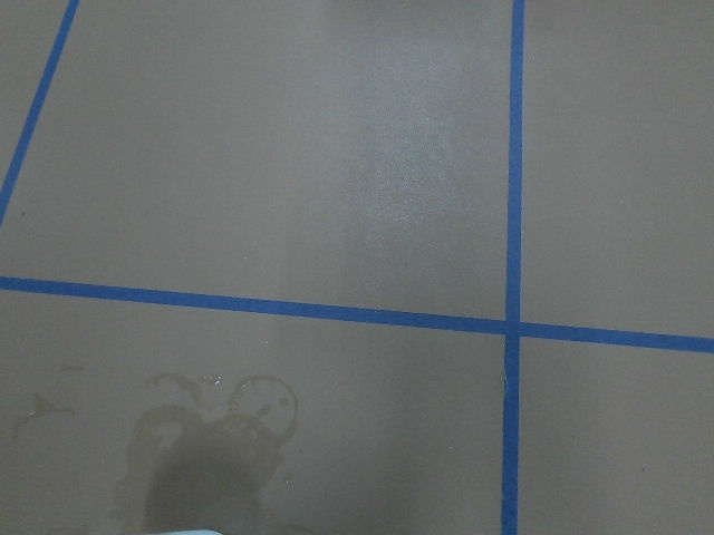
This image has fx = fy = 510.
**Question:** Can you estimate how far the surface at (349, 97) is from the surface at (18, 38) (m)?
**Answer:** The distance of the surface at (18, 38) from the surface at (349, 97) is about 0.304 m.

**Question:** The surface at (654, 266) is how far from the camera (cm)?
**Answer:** The surface at (654, 266) lies at roughly 36.4 cm from the camera.

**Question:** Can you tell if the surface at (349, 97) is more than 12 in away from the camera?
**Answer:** yes

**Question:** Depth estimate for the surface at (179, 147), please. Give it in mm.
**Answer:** The surface at (179, 147) appears at a camera distance of 412 mm.

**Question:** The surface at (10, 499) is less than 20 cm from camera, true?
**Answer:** no

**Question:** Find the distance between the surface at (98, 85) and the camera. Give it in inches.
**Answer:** The distance from the camera to the surface at (98, 85) is 17.1 in.

